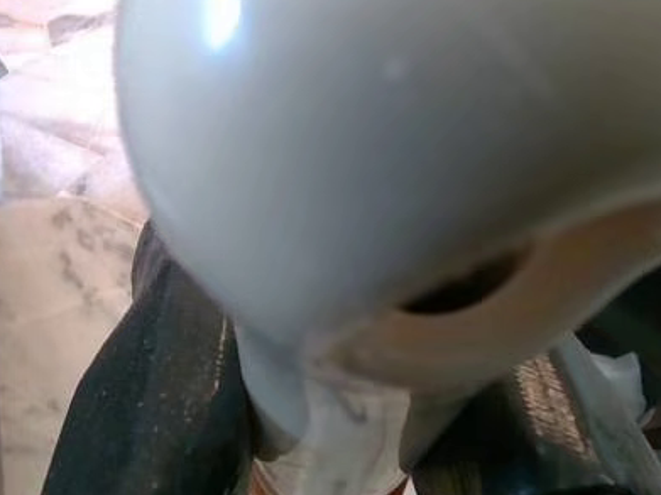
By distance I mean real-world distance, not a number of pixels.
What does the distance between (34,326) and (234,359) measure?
954 mm

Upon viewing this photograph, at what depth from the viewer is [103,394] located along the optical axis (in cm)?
6.5

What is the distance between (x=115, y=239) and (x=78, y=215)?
0.08 metres

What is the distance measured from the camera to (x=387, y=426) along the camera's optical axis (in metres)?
0.07

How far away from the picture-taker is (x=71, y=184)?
3.693 feet

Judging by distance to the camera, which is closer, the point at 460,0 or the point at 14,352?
the point at 460,0

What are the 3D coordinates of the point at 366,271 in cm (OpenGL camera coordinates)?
(0.3, -0.2, -6.2)

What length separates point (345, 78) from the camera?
57mm

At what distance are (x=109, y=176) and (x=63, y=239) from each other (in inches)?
6.20

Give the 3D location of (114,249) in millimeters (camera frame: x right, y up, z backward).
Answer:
(-334, -2, -1048)

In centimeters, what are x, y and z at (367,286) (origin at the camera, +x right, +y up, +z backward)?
(0.3, -0.3, -6.3)

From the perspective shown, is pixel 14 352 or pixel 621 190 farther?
pixel 14 352

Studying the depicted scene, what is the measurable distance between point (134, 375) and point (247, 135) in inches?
0.99

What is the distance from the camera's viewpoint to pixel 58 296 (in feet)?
3.19

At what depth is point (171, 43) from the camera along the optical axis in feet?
0.20

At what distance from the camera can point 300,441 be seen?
0.07 metres

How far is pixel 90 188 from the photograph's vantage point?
1129mm

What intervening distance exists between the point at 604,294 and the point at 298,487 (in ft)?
0.15

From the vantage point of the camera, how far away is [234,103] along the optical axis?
0.06 m
